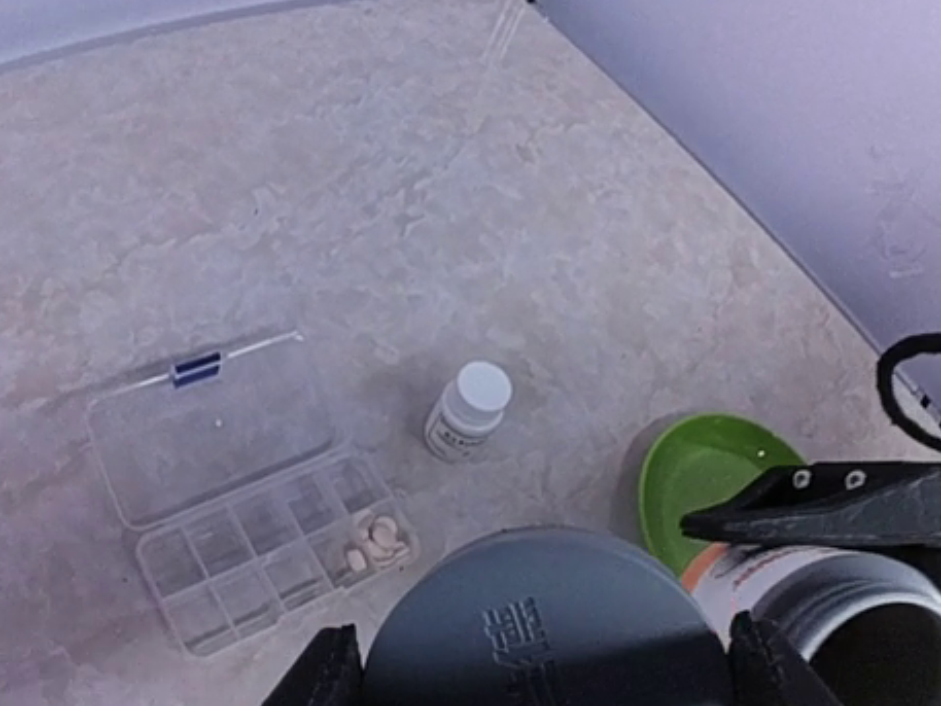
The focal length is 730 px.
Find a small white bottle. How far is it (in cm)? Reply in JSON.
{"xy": [466, 414], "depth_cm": 36.0}
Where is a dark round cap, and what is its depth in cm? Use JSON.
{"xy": [548, 661], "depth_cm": 8.3}
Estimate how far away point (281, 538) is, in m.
0.33
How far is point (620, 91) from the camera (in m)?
0.70
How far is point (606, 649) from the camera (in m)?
0.08
